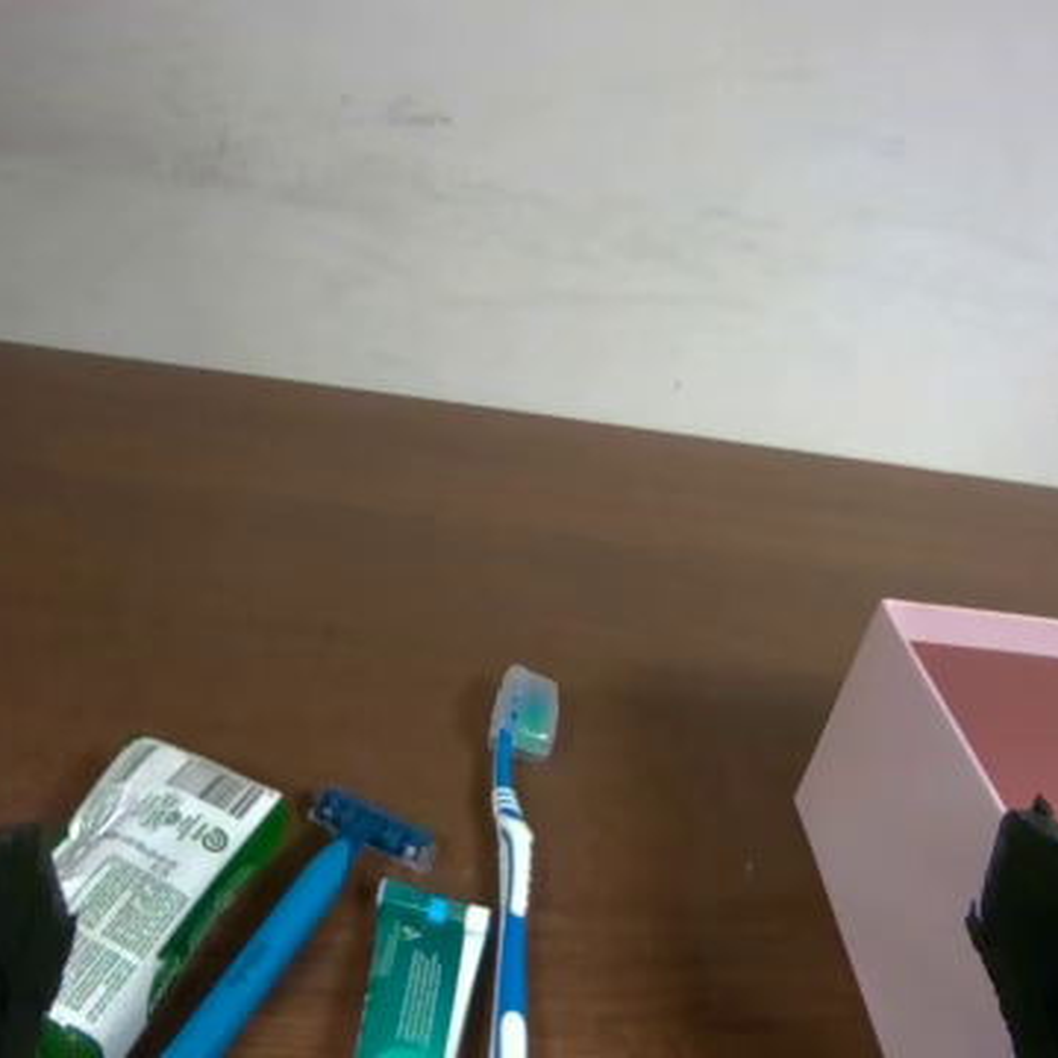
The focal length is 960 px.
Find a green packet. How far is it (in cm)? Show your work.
Position in the image: (433, 927)
Edges: (373, 968), (472, 981)
Size in pixels = sqrt((472 - 373)**2 + (981 - 968)**2) = 100 px
True size ~ 2.7 cm
Depth = focal length * true size / size in pixels = 960 * 2.7 / 100 = 25.9 cm
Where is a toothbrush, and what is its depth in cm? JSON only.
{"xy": [524, 715], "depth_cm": 35.3}
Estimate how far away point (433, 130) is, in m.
0.544
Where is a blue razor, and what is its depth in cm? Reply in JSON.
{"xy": [368, 827], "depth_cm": 30.0}
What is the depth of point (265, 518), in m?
0.467
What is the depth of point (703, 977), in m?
0.286
